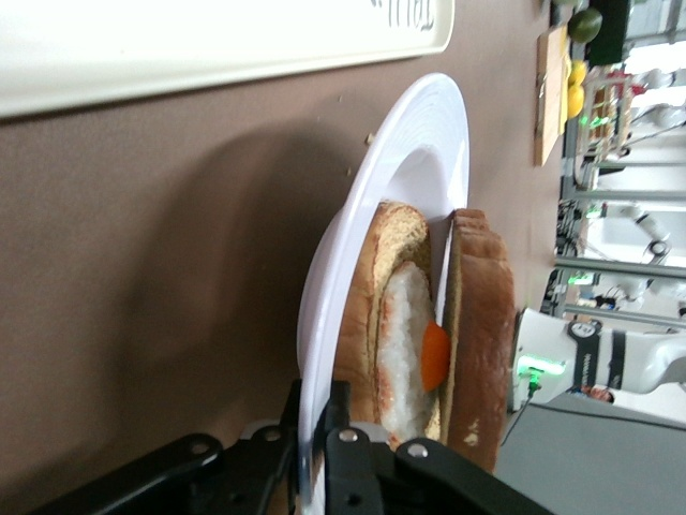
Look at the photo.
Checking the spot at (459, 298) against the spot at (351, 175), the one with less depth is the spot at (459, 298).
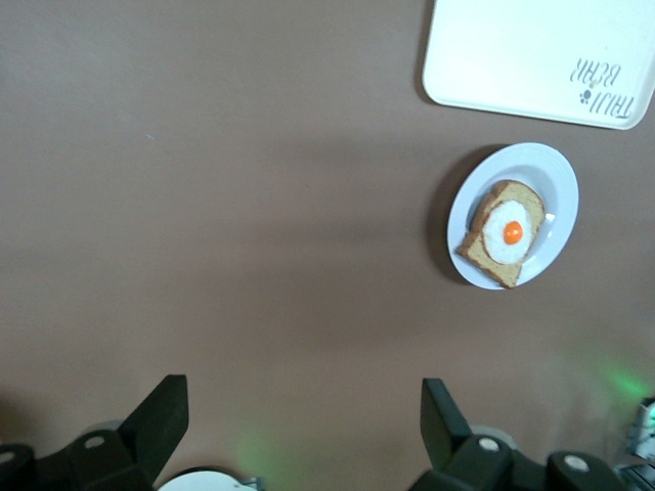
Checking the spot at (55, 70) against the spot at (193, 316), the one with less depth is the spot at (55, 70).
